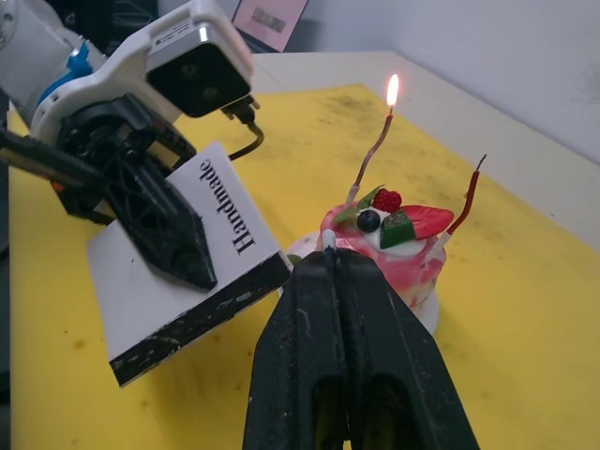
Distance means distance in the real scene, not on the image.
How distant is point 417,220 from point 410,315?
0.154m

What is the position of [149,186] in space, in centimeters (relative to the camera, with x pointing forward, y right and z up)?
(15.0, -6.3, 1.7)

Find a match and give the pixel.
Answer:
(328, 240)

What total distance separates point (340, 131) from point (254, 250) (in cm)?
38.4

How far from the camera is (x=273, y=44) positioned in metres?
1.094

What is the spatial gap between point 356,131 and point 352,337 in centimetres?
45.8

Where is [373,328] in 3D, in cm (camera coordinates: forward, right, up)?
(6.6, 1.3, -1.8)

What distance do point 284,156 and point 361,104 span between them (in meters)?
0.219

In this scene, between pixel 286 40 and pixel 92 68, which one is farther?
pixel 286 40

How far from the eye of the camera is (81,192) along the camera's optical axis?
0.535 feet

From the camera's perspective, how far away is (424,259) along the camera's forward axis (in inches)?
8.02

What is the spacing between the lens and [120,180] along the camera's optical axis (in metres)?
0.156

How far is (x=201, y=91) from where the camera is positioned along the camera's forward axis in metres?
0.185

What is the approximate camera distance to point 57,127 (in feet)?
0.582

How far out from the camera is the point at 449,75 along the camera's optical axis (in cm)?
79.1

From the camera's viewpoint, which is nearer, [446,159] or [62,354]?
[62,354]

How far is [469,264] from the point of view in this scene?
13.26 inches

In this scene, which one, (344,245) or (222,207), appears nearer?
(222,207)
